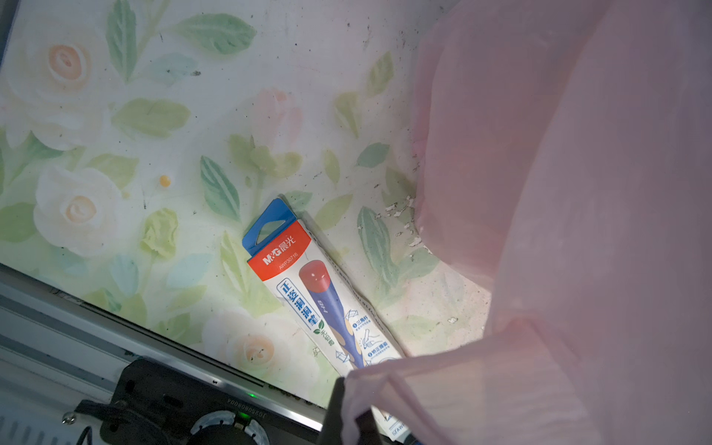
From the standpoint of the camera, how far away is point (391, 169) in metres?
0.20

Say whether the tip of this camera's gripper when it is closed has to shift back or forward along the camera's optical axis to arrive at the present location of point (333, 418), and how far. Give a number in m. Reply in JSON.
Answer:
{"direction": "back", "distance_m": 0.020}

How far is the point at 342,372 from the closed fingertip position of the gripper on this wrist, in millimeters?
110

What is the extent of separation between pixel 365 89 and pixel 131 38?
0.560 feet

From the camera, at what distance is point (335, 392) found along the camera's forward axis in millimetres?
84

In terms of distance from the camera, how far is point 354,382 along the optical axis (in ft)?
0.28

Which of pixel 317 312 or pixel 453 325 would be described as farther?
pixel 453 325

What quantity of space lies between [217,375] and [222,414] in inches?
1.10

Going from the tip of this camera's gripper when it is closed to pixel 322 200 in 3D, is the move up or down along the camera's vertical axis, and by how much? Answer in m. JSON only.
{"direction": "up", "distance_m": 0.082}

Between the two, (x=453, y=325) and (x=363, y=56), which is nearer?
(x=363, y=56)

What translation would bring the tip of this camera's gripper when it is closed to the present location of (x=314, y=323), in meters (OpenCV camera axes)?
(-0.024, 0.007, 0.098)

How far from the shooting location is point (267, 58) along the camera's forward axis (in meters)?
0.18

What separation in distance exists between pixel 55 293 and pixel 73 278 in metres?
0.02

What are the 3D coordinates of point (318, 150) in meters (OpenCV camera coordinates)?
(-0.022, -0.067, 0.192)

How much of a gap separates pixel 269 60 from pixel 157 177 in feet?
0.38

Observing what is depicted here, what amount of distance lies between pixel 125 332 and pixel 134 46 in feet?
0.66

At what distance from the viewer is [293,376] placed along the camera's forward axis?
21.2 cm

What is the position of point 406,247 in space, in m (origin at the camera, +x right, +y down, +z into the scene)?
(0.049, 0.004, 0.203)

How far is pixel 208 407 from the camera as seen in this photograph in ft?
0.65

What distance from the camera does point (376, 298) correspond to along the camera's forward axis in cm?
20.7

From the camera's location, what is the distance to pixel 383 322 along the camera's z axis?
210 millimetres

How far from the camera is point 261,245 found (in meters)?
0.20

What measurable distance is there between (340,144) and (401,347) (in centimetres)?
16.3

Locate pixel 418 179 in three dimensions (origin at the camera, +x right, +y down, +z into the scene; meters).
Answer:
(0.057, -0.047, 0.197)
